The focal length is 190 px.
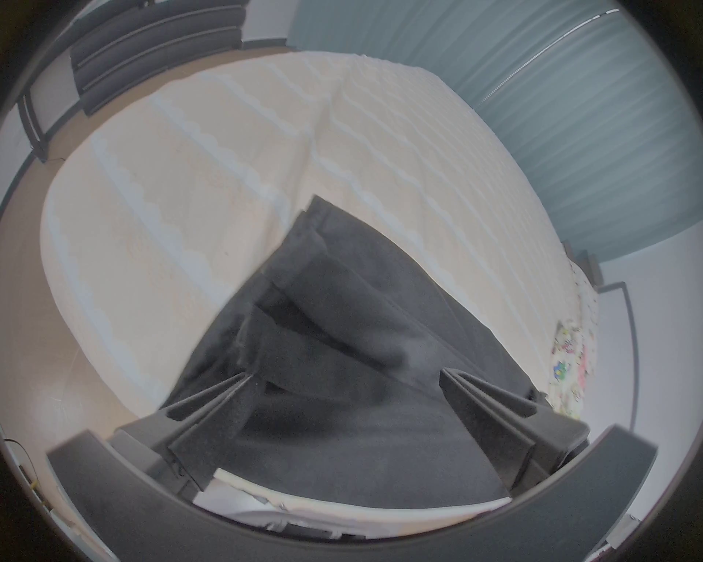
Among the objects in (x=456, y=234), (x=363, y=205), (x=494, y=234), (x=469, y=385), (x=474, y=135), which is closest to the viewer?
(x=469, y=385)

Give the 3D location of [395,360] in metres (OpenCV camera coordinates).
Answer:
(0.033, 0.058, 0.130)

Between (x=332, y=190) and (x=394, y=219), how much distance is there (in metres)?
0.065

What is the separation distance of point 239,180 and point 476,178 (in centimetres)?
41.3

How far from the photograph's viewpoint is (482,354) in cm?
18.3

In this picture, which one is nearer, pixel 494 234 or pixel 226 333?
pixel 226 333

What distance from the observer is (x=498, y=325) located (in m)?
0.221

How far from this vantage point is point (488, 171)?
374 mm

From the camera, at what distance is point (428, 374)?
0.137m

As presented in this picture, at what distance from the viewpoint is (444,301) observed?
0.172 m

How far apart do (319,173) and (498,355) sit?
296 mm

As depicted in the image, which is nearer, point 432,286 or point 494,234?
point 432,286

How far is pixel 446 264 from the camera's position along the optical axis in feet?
0.650

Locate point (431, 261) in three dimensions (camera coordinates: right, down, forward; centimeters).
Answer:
(8.3, -2.1, 18.8)

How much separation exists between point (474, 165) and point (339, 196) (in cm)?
37.7

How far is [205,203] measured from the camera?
0.112m

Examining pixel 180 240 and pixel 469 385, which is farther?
pixel 180 240

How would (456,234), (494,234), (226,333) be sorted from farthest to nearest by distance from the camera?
(494,234)
(456,234)
(226,333)

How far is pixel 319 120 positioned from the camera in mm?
176

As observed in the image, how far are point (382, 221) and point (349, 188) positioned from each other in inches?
1.73

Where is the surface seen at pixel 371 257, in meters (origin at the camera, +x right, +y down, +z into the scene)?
(0.016, -0.019, 0.149)

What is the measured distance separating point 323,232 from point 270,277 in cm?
5.2

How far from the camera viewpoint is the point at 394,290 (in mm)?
152
